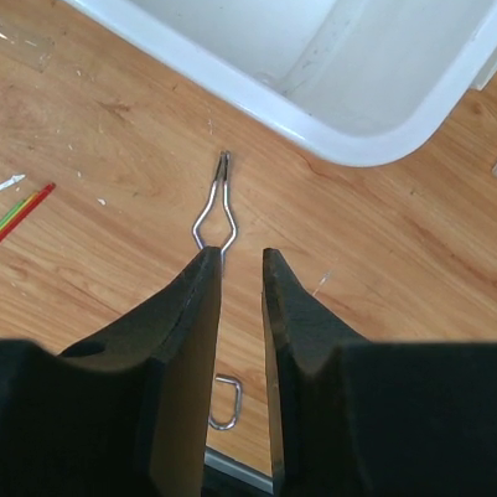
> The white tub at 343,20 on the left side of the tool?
No
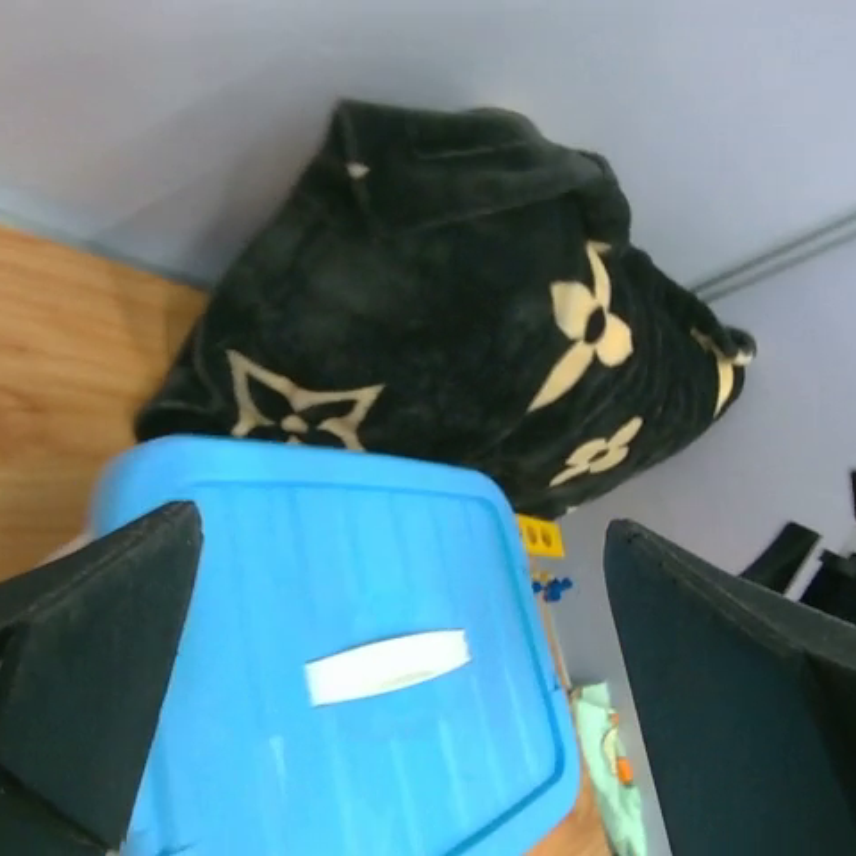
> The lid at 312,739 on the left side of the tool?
Yes
